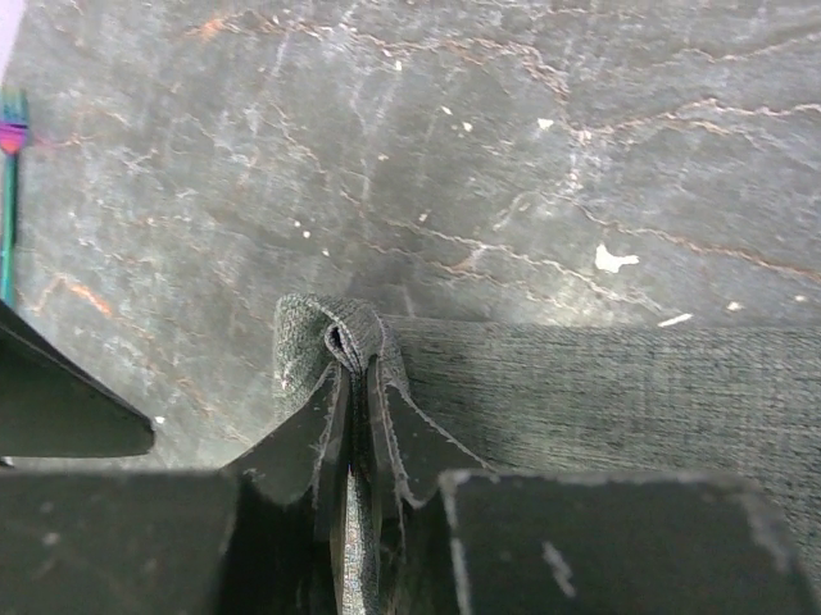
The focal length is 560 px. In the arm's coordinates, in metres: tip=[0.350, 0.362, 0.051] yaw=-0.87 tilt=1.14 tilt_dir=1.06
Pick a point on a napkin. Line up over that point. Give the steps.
Napkin: pixel (658, 397)
Going straight down, the gripper lands at: (421, 372)
Gap right in the picture: about 0.067 m
Gap up in the picture: about -0.007 m
Picture right, in the arm's axes = (cos(yaw), sin(yaw)) = (cos(-0.87), sin(-0.87)) = (0.645, -0.764)
Picture up, in the arm's axes = (-sin(yaw), cos(yaw)) = (0.764, 0.645)
Move = gap right * picture right + gap up * picture up = 0.067 * (0.645, -0.764) + (-0.007) * (0.764, 0.645) = (0.038, -0.056) m
New position = tip + move = (0.350, 0.362) + (0.038, -0.056) = (0.388, 0.306) m
Length of the move = sqrt(0.038^2 + (-0.056)^2) = 0.068 m
Lined up before the move (within 0.02 m)? 0.068 >= 0.02, so no
